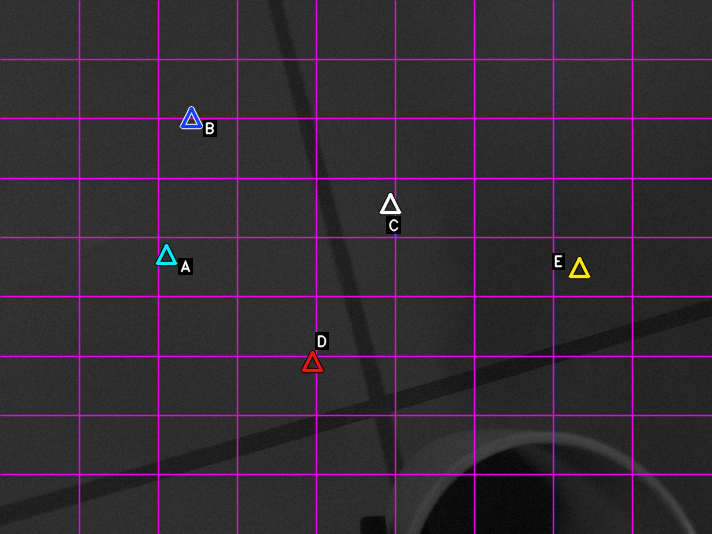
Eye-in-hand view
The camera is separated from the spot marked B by 33.7 centimeters.
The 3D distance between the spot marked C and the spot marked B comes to 14.0 centimeters.
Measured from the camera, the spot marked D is 31.0 centimeters away.
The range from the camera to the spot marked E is 32.6 centimeters.
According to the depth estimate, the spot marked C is 33.0 centimeters from the camera.
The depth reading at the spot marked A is 32.0 centimeters.
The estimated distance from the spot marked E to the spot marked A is 25.8 centimeters.
